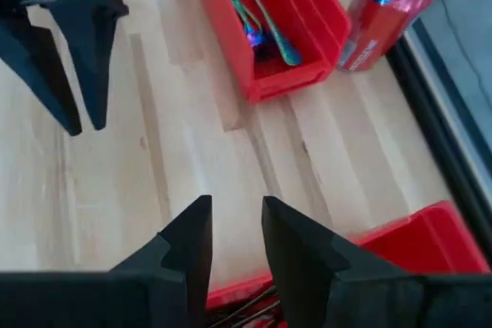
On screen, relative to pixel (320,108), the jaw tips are lower.
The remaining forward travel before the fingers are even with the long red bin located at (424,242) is 118 millimetres.
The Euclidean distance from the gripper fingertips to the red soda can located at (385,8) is 282 millimetres.
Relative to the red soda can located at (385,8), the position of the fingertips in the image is lower.
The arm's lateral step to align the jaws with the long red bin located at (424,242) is 169 millimetres to the right.
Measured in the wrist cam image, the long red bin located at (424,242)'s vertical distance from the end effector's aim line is 102 millimetres down.
